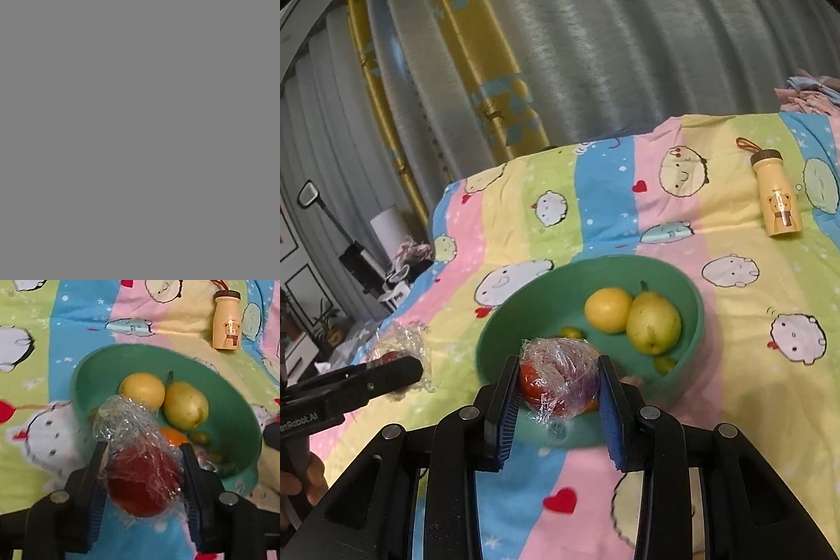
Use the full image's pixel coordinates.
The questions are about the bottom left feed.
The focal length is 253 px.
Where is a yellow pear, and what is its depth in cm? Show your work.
Pixel: (186, 406)
Endpoints: (166, 388), (202, 424)
Span in the image = sqrt((202 - 166)**2 + (424 - 388)**2) = 51 px
Real span ~ 6.5 cm
Distance from the camera = focal length * real span / span in the image = 253 * 6.5 / 51 = 32.2 cm
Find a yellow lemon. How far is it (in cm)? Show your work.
Pixel: (142, 389)
Endpoints: (124, 378), (164, 398)
Span in the image = sqrt((164 - 124)**2 + (398 - 378)**2) = 45 px
Real span ~ 5.6 cm
Distance from the camera = focal length * real span / span in the image = 253 * 5.6 / 45 = 31.5 cm
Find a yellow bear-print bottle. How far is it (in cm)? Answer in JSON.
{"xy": [226, 321], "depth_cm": 54.2}
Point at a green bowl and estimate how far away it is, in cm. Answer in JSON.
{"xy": [233, 406], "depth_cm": 30.7}
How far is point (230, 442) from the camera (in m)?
0.29
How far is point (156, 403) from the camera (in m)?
0.32
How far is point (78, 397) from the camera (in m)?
0.23
